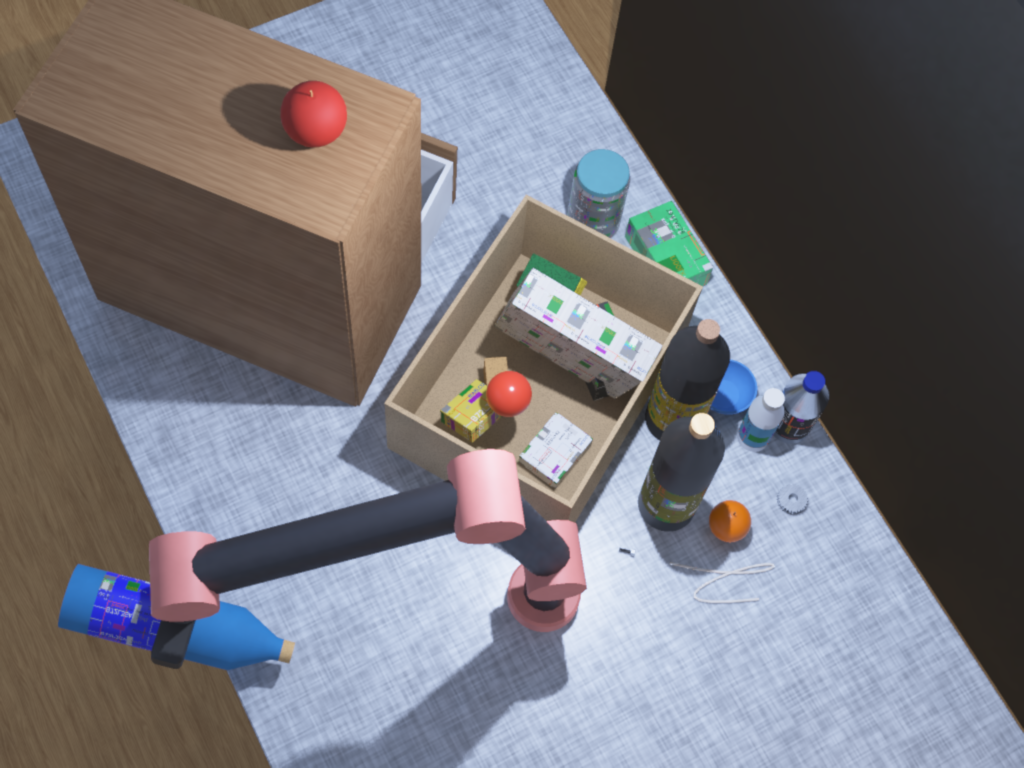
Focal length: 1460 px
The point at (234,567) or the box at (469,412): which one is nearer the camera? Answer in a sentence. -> Comparing the point at (234,567) with the box at (469,412), the nearer to the camera is the point at (234,567).
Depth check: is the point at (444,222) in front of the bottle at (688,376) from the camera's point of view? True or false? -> False
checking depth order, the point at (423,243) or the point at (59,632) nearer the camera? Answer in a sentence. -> Between the point at (423,243) and the point at (59,632), the one more in the foreground is the point at (423,243).
